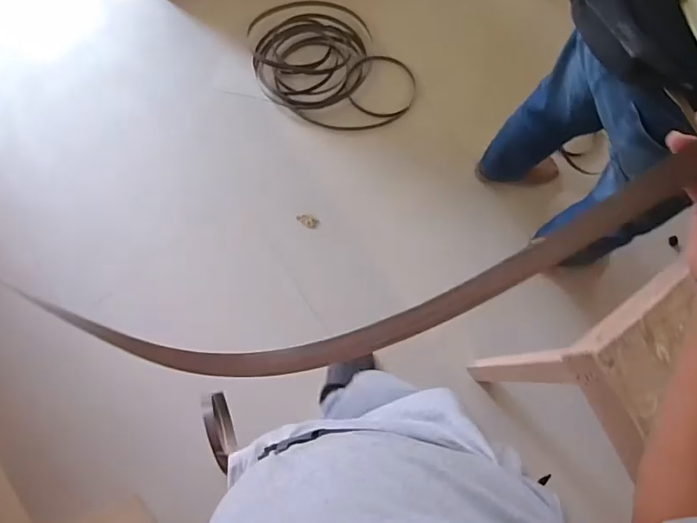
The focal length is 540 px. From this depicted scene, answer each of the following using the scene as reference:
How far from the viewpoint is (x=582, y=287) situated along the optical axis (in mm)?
1359

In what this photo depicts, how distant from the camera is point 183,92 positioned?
1462 mm

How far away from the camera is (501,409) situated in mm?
1328

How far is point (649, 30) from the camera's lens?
1.708 ft

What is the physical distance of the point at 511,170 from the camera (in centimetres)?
125.3

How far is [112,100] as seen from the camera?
147.8 cm

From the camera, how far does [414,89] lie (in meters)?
1.50

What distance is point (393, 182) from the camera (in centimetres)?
140.6

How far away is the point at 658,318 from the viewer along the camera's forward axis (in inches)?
22.24
